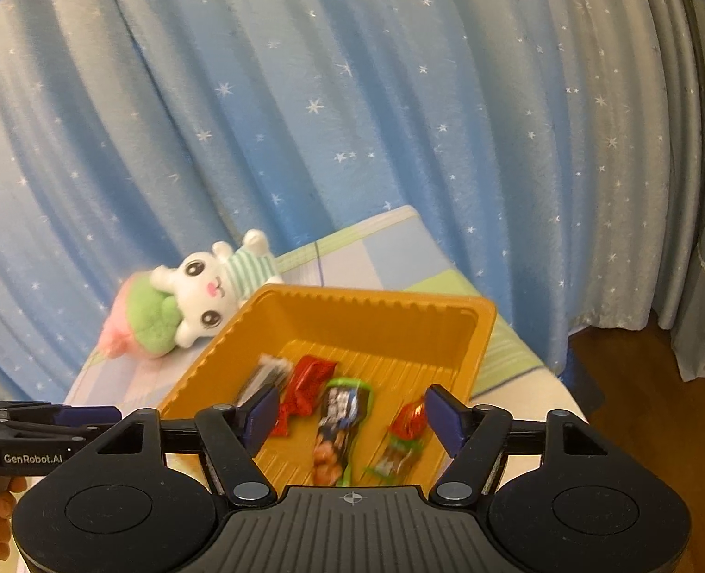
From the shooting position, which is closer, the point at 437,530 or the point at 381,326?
the point at 437,530

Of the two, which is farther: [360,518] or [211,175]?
[211,175]

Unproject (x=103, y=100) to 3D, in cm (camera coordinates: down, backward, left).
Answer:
(-32.7, -41.6, 42.2)

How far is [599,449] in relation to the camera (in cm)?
6.2

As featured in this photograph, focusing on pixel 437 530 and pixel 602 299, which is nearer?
pixel 437 530

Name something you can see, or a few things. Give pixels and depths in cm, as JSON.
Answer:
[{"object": "tray", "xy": [483, 325], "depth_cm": 23.2}, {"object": "red-orange candy", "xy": [411, 420], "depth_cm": 24.5}]

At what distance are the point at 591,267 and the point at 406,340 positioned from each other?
3.176ft

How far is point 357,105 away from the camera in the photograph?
531 millimetres

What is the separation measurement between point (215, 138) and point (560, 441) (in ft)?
2.112

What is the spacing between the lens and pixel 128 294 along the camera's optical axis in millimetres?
452

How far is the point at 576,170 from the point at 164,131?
3.015 feet

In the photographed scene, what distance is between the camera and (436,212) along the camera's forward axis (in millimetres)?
744

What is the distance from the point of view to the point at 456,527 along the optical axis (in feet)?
0.146

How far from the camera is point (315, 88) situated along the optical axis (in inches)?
20.46

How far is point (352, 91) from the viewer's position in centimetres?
51.4

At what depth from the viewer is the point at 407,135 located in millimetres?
636

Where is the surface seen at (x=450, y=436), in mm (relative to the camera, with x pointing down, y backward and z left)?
(48, -102, -32)

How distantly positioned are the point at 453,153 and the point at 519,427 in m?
0.687
